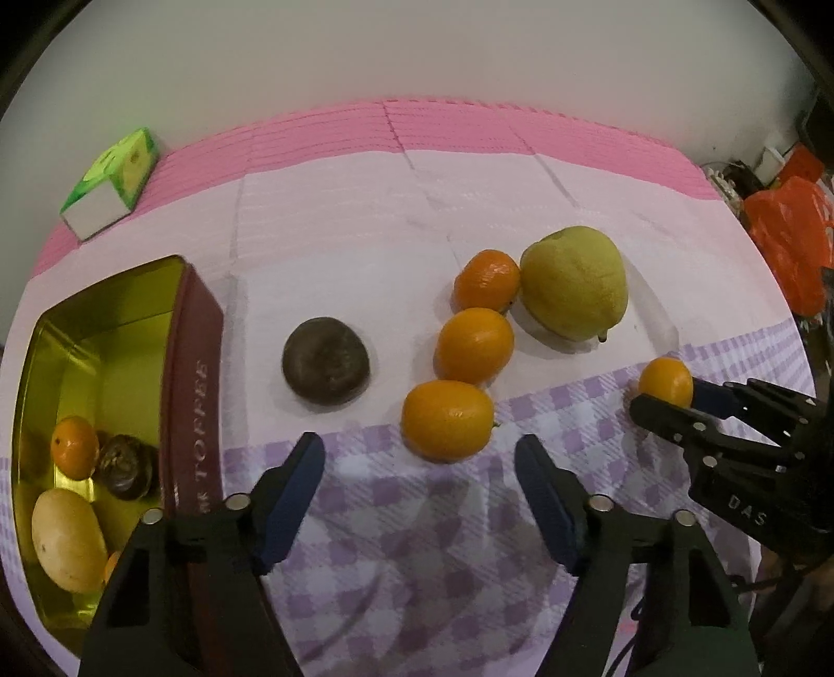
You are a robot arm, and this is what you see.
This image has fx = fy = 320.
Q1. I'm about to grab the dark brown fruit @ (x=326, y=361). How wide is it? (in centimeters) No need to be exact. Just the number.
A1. 4

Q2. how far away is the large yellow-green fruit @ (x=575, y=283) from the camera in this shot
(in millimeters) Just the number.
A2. 142

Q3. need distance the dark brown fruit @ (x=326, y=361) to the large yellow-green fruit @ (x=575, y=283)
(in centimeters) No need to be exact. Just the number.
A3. 12

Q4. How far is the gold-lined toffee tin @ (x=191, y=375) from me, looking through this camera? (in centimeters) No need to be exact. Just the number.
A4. 12

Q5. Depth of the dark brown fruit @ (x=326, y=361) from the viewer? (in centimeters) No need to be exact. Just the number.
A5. 14

